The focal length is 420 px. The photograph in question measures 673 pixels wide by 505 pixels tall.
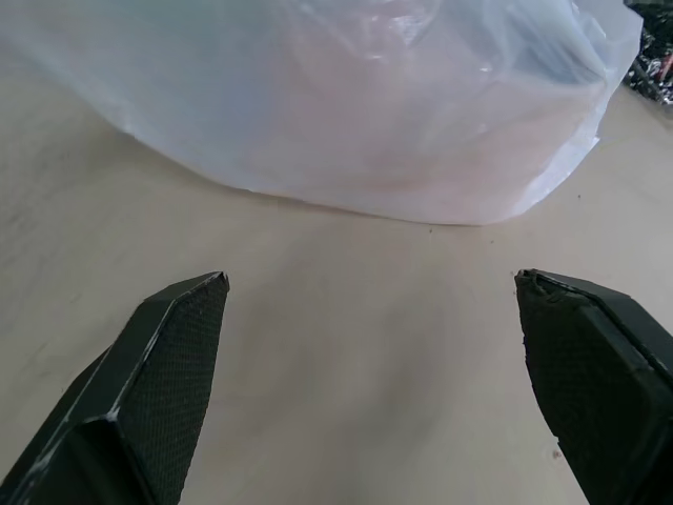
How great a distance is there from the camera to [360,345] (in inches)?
6.02

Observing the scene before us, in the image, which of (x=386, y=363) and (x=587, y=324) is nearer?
(x=587, y=324)

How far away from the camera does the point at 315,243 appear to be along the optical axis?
0.183m

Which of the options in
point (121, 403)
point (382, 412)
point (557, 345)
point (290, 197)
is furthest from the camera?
point (290, 197)

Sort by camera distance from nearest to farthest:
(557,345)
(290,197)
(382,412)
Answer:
1. (557,345)
2. (382,412)
3. (290,197)

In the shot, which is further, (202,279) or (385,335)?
(385,335)

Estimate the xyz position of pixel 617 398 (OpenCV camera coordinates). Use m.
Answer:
(0.043, 0.022, 0.062)

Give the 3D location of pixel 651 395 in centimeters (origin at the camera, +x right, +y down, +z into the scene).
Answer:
(4.5, 2.0, 5.8)

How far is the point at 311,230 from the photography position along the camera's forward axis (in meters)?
0.186

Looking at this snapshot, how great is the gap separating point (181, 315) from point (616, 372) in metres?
0.072

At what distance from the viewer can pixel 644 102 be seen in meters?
0.320

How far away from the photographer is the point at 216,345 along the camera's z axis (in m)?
0.094

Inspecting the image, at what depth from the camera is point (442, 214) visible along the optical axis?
0.202m

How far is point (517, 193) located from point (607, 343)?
0.539 feet

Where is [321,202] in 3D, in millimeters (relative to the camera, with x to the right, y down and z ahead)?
(-5, -23, 194)

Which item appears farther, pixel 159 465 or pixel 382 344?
pixel 382 344

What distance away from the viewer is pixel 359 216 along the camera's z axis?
0.194m

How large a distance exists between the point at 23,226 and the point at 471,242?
7.52 inches

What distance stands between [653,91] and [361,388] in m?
0.351

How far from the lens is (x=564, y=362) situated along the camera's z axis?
0.250 ft

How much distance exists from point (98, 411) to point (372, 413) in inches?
3.74

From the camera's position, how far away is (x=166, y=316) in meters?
0.072
